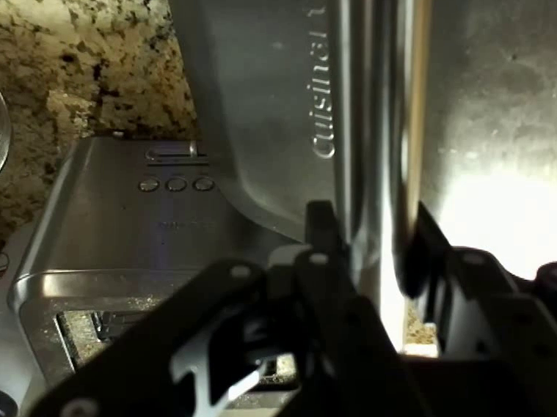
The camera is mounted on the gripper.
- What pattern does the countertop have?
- It has a mottled, speckled pattern of tan, brown and dark patches.
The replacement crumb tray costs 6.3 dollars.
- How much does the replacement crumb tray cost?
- 6.3 dollars
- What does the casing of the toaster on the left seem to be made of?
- Brushed metal
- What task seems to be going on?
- The gripper seems to be taking hold of the handle of a kitchen appliance.
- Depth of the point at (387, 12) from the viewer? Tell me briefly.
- I'd say 11.1cm.
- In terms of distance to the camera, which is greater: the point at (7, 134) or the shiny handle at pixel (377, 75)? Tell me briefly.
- I think the point at (7, 134).
